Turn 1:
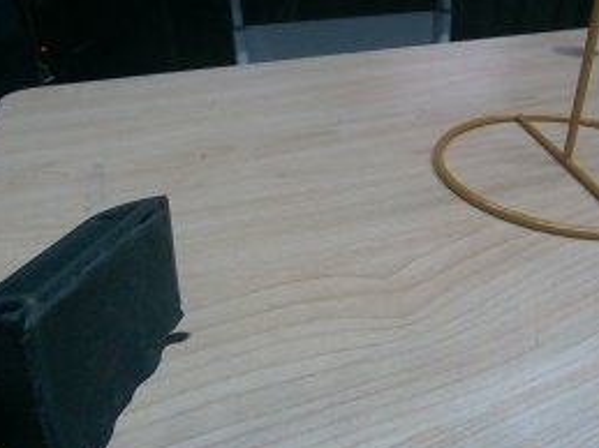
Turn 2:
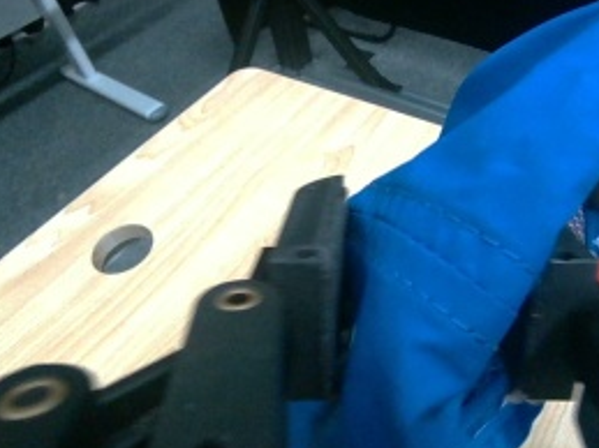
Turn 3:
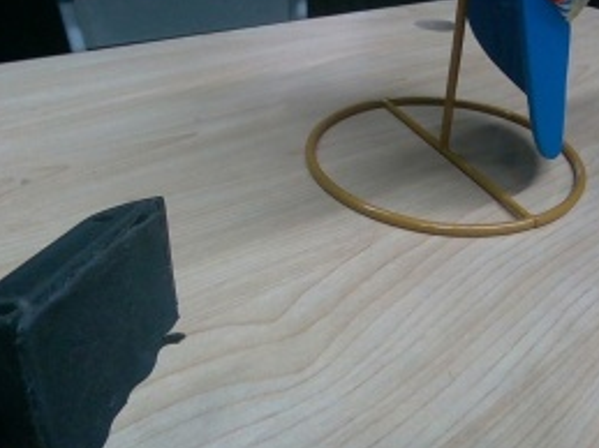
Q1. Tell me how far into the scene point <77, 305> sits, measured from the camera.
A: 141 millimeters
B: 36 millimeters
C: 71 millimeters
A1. C: 71 millimeters

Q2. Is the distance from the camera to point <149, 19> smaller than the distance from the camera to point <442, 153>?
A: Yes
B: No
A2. B: No

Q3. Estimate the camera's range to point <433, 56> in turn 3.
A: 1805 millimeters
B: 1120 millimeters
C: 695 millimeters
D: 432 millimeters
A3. D: 432 millimeters

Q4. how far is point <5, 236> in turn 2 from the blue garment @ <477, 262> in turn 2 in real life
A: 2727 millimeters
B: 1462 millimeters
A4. B: 1462 millimeters

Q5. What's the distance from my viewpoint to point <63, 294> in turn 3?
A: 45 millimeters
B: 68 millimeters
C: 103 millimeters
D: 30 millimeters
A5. B: 68 millimeters

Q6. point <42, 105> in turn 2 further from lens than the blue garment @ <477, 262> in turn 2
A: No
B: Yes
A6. B: Yes

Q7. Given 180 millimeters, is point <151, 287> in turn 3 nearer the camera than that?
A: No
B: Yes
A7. B: Yes

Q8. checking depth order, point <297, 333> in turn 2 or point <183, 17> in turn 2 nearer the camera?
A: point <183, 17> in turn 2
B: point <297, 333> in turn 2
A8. B: point <297, 333> in turn 2

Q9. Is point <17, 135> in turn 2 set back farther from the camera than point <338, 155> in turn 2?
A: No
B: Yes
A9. B: Yes

